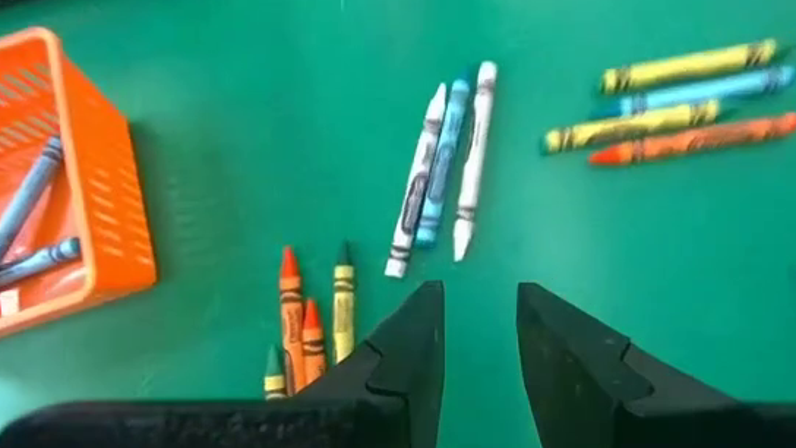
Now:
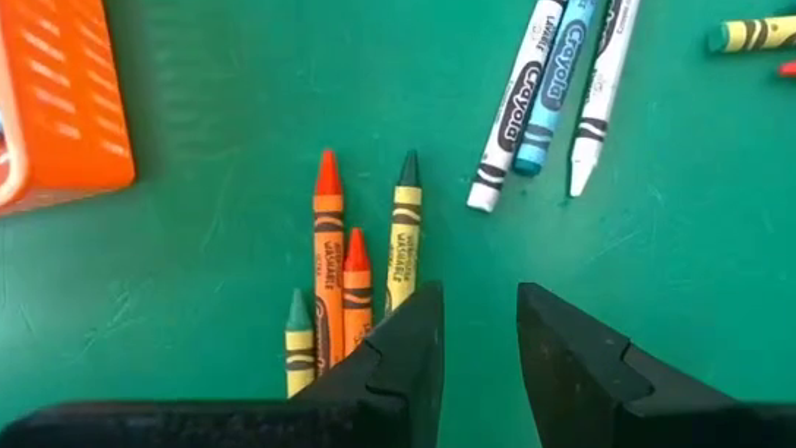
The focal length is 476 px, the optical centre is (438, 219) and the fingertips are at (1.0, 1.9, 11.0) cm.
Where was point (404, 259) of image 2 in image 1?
[343, 317]
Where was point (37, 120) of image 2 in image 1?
[100, 248]
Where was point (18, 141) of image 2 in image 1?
[91, 261]
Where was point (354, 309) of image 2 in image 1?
[312, 356]
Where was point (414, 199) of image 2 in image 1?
[348, 274]
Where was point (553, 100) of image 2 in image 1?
[436, 197]
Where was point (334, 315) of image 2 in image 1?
[297, 362]
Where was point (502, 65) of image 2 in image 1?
[401, 178]
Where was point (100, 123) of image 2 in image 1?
[135, 245]
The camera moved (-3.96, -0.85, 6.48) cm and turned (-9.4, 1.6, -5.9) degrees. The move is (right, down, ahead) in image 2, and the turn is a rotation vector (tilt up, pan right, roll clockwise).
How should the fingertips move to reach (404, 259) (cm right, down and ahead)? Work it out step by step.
Match in image 1: (343, 317)
Lens distortion: small
With the camera's turn undone = (343, 317) rotated by (9.4, -1.6, 5.9) degrees = (325, 227)
Parallax in x = 325 − 404 = -79 px
Pixels from centre = 325 − 438 = -113 px
Depth = (focal length × move right − pixels from centre × move ahead) / parallax = (476 × (-3.96) − (-113) × 6.48) / (-79) = (-1884.96 − (-732.24)) / (-79) = -1152.72 / (-79) = 14.6 cm
Right of the camera = (x − centre x) × depth / focal length = (404 − 438) × 14.6 / 476 = -1.0 cm
Down from the camera = (y − centre y) × depth / focal length = (259 − 219) × 14.6 / 476 = 1.2 cm
Offset = (right, down, depth) − fingertips = (-1.0, 1.2, 14.6) − (1.0, 1.9, 11.0) = (-2.0, -0.7, 3.6) cm
Between the fingers? no
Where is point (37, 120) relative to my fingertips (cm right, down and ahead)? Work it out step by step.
Match in image 1: (100, 248)
Lens distortion: small
With the camera's turn undone = (100, 248) rotated by (9.4, -1.6, 5.9) degrees = (79, 133)
Parallax in x = 79 − 37 = 42 px
Pixels from centre = 79 − 438 = -359 px
Depth = (focal length × move right − pixels from centre × move ahead) / parallax = (476 × (-3.96) − (-359) × 6.48) / 42 = (-1884.96 − (-2326.32)) / 42 = 441.36 / 42 = 10.5 cm
Right of the camera ≈ -9.0 cm
Down from the camera ≈ -2.3 cm
Offset = (right, down, depth) − fingertips = (-9.0, -2.3, 10.5) − (1.0, 1.9, 11.0) = (-10.0, -4.2, -0.5) cm
Between the fingers? no
